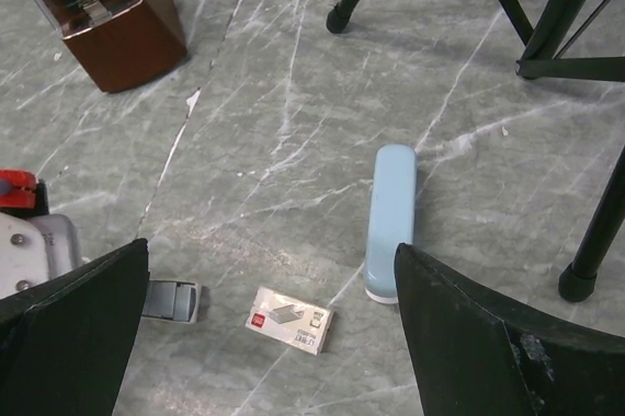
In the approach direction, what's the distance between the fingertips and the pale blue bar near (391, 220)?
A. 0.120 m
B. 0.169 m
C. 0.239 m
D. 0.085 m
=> D. 0.085 m
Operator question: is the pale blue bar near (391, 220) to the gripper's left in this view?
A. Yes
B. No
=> B. No
